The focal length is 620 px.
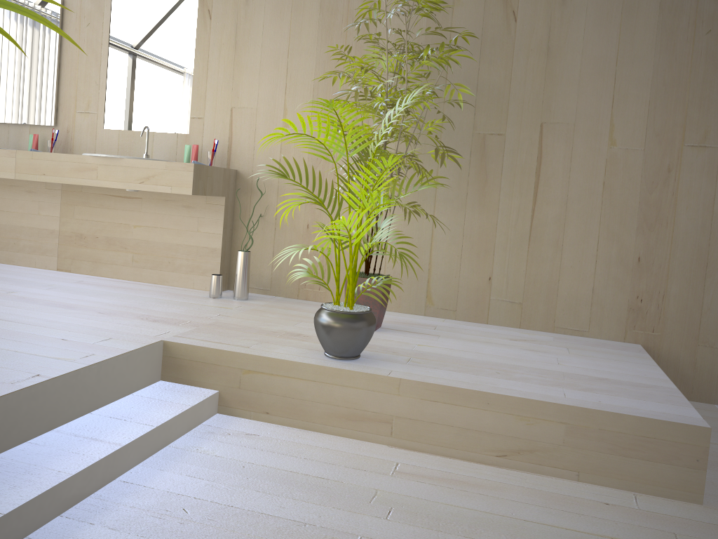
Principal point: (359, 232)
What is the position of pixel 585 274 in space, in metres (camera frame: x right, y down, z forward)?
(1.25, 0.23, 3.43)

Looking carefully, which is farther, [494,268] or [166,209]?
[166,209]

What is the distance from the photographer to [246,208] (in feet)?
13.0

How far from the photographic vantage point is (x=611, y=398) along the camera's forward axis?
2.30m

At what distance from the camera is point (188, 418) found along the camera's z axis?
2.31 metres

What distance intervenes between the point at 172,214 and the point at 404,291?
1546 mm

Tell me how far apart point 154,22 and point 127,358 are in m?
2.58

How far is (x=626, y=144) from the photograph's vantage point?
335 cm

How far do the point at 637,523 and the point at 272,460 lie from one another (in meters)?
1.18

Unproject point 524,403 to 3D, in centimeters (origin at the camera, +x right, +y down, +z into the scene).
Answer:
(59, 61, 222)

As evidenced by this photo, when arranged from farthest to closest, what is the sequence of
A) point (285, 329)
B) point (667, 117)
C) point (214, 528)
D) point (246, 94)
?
1. point (246, 94)
2. point (667, 117)
3. point (285, 329)
4. point (214, 528)

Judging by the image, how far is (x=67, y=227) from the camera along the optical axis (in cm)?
415

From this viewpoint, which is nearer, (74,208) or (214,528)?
(214,528)

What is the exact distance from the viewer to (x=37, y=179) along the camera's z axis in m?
3.73

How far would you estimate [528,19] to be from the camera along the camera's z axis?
3.47 m

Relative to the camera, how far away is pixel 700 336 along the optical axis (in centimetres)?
329

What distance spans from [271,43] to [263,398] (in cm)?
232

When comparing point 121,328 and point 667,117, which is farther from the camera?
point 667,117

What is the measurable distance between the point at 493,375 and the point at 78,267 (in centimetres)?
294

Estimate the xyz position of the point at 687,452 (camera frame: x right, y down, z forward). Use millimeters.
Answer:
(1101, 737, 2081)

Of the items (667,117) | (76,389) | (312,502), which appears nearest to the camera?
(312,502)

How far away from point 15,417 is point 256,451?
2.57 feet

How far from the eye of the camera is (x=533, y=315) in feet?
11.5
